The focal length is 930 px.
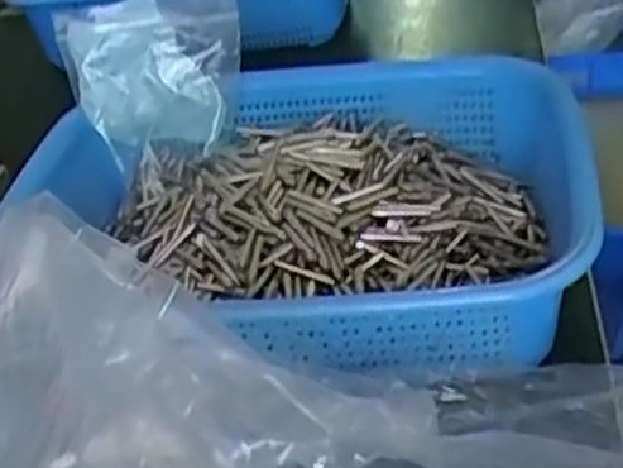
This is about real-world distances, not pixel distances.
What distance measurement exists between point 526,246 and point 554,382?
0.089m

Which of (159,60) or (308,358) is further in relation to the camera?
(159,60)

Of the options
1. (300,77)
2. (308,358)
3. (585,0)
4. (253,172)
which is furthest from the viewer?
(585,0)

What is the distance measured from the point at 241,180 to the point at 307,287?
8.0 centimetres

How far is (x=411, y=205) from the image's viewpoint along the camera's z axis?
18.27 inches

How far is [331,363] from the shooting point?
373 mm

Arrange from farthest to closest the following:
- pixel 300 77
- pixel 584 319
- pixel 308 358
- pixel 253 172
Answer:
pixel 300 77, pixel 253 172, pixel 584 319, pixel 308 358

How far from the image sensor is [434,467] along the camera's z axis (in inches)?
13.20

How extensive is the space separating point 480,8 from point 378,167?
39.5 centimetres

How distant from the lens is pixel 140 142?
21.20 inches

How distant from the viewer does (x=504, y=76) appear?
50.5cm

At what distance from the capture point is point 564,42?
8.676 ft

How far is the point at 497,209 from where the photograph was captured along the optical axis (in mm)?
486

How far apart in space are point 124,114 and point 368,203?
6.16 inches

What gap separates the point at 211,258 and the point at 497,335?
0.145 meters

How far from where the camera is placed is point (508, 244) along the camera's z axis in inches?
18.28

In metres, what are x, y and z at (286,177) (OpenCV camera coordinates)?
(-0.013, -0.029, 0.480)

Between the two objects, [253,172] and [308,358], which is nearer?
[308,358]

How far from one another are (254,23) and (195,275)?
1.092ft

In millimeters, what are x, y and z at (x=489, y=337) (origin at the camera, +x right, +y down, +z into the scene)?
(75, 43, 390)

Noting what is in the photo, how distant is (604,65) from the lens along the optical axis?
2314 mm

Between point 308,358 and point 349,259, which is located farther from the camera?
point 349,259

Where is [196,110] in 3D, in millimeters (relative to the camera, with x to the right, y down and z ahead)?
(-66, -71, 533)
